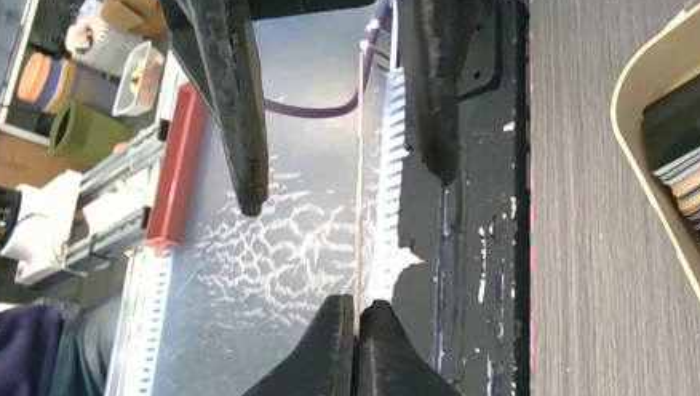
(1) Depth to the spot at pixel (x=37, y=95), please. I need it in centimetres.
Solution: Approximately 342.6 centimetres.
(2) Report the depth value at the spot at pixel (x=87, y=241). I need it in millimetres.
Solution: Approximately 945 millimetres.
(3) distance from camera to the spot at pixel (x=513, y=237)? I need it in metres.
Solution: Approximately 0.427 metres.
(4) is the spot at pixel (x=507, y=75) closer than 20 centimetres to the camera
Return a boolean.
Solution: False
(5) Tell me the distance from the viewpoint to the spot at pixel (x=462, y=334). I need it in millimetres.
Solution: Approximately 435 millimetres.
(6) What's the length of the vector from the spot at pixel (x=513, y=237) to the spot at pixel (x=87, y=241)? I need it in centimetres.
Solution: Approximately 69.2 centimetres.
